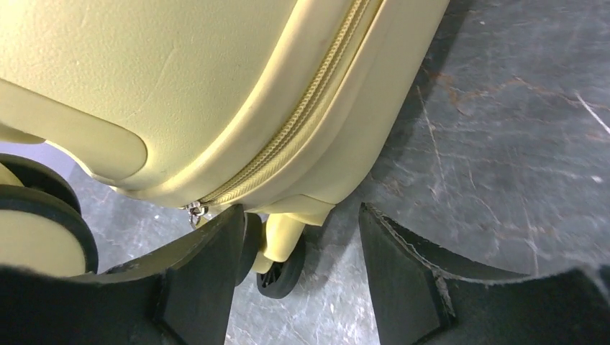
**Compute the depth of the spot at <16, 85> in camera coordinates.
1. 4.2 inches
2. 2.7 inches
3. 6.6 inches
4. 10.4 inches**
1. 4.2 inches

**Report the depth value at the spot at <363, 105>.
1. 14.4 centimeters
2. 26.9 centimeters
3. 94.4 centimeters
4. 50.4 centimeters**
1. 14.4 centimeters

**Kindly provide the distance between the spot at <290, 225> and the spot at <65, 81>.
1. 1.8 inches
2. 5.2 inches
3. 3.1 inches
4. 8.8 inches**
2. 5.2 inches

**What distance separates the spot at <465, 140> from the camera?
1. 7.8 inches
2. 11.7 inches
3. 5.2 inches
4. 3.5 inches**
1. 7.8 inches

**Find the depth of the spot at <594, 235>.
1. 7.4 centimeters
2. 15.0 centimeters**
2. 15.0 centimeters

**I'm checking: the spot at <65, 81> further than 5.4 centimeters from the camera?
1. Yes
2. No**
1. Yes

